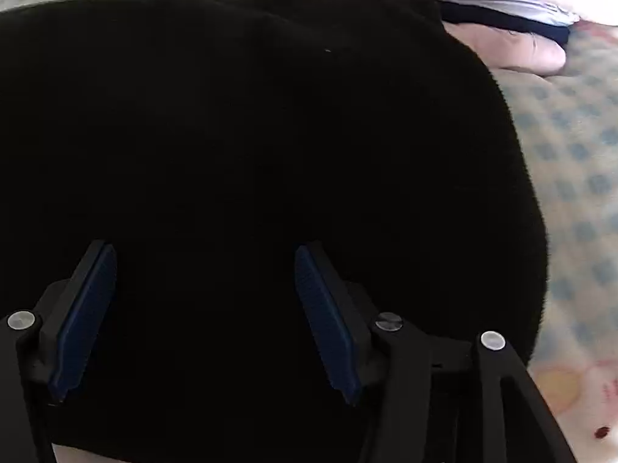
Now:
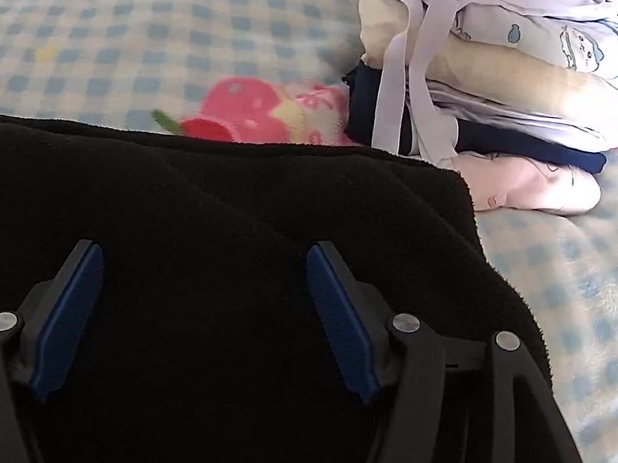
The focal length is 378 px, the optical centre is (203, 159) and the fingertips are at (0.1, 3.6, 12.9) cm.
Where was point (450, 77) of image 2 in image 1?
out of view
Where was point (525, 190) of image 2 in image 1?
[490, 49]
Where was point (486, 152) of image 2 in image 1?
[456, 25]
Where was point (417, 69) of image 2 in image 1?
out of view
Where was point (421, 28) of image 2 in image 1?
out of view
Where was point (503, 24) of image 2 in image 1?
out of view
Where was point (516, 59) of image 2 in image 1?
out of view
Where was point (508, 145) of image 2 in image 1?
[471, 16]
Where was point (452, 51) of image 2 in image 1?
out of view
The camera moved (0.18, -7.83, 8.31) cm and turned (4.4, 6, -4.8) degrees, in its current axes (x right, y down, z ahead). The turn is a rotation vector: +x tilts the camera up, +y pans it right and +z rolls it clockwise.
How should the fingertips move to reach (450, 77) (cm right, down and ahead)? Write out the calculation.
Match in image 1: out of view, so can't triangulate
Depth by eye ≈ 18.8 cm
Right of the camera ≈ 14.9 cm
Down from the camera ≈ -4.9 cm
From the fingertips = (right, down, depth) − fingertips = (14.9, -4.9, 18.8) − (0.1, 3.6, 12.9) = (14.8, -8.5, 5.9) cm
Between the fingers? no
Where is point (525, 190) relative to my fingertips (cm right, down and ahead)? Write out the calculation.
Match in image 1: (490, 49)
Lens distortion: too large to triangulate
Depth by eye ≈ 18.4 cm
Right of the camera ≈ 21.7 cm
Down from the camera ≈ 2.1 cm
From the fingertips = (right, down, depth) − fingertips = (21.7, 2.1, 18.4) − (0.1, 3.6, 12.9) = (21.6, -1.5, 5.5) cm
Between the fingers? no
